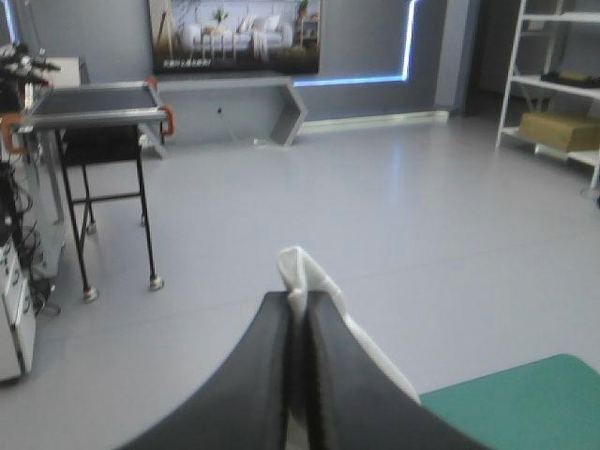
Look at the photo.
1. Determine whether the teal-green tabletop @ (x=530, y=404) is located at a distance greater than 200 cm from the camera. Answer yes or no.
no
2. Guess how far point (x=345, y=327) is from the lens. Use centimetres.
9.6 cm
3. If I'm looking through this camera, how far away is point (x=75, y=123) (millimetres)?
1939 mm
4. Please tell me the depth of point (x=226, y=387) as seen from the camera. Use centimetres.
7.4 cm
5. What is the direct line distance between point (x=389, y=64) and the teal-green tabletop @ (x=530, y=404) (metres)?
4.091 m
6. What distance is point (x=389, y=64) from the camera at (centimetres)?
450.9 cm
